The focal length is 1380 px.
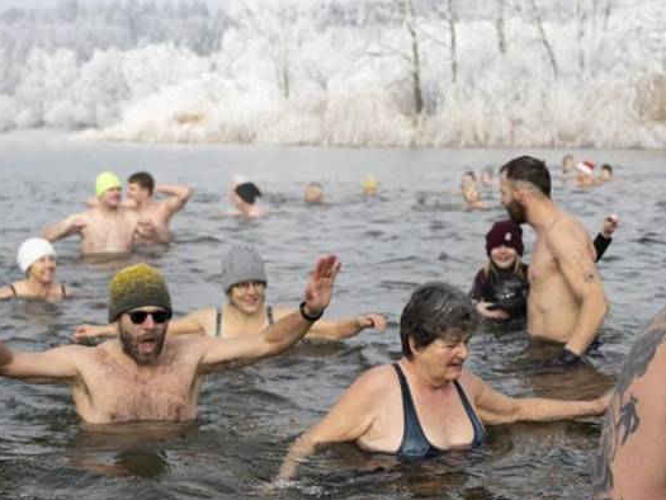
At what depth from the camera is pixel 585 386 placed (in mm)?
9140

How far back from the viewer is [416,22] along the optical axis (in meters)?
52.3

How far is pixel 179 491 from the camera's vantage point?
6770mm

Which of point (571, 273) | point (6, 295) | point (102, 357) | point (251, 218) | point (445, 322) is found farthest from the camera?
point (251, 218)

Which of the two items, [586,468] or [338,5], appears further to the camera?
[338,5]

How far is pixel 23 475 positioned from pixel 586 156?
31582mm

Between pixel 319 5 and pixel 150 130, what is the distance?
9.80 metres

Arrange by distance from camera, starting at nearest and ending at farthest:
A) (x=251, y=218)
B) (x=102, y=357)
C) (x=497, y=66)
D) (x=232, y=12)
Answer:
1. (x=102, y=357)
2. (x=251, y=218)
3. (x=497, y=66)
4. (x=232, y=12)

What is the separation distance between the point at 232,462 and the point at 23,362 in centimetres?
123

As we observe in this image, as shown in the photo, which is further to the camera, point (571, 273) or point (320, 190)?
point (320, 190)

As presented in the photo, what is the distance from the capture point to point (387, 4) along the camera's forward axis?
175ft

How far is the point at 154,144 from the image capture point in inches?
2414

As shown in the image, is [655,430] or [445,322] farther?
[445,322]

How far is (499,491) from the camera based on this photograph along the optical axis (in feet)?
21.7

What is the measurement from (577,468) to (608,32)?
142 ft

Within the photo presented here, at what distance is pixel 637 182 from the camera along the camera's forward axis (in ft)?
94.2

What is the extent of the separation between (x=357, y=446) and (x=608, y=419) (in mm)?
3385

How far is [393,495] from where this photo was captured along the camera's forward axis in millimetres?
6496

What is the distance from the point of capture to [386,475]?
22.1ft

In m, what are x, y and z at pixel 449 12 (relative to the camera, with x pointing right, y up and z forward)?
(4.18, 8.56, 51.01)

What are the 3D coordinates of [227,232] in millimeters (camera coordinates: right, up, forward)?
(-1573, 253, 20604)

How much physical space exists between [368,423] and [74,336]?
13.8 ft

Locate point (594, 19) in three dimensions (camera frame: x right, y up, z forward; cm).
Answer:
(923, 812, 5032)
